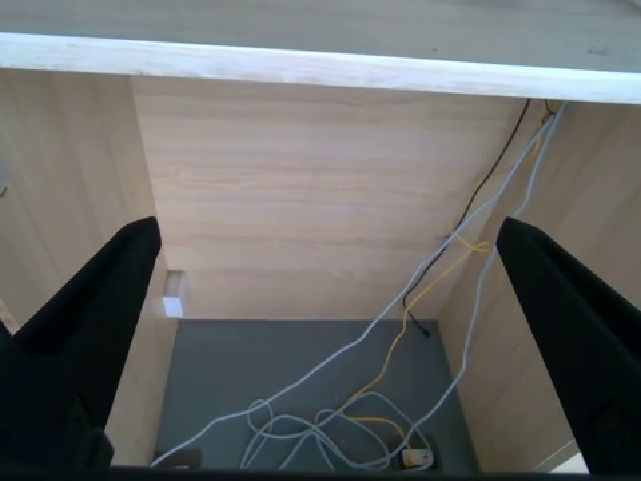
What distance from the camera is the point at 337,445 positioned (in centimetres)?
106.1

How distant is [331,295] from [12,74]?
3.035ft

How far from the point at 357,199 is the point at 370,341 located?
0.461m

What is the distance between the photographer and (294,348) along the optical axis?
1.213 metres

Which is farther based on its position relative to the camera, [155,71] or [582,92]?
[582,92]

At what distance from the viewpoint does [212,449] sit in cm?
102.6

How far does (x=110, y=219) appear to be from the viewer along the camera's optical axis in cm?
65.6

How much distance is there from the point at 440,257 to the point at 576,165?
403 millimetres

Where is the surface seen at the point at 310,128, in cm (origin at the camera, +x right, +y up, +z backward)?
(-1.9, 20.9, -84.8)

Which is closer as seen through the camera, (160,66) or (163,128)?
(160,66)

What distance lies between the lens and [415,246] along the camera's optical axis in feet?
3.613

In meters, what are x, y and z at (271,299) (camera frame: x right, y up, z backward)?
(-0.131, -0.163, -1.202)

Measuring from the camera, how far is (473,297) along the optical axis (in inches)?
43.87

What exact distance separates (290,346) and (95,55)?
3.533ft

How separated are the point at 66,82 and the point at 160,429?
2.744ft

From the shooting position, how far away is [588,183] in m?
0.767

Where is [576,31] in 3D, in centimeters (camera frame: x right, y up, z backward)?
(16.7, 13.7, -30.2)

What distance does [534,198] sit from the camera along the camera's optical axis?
897mm

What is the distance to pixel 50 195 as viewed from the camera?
18.29 inches

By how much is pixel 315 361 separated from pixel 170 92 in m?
0.762

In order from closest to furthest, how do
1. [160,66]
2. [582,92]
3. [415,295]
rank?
[160,66] → [582,92] → [415,295]

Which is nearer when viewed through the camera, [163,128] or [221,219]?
[163,128]

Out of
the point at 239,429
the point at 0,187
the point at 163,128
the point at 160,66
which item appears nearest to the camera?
the point at 160,66
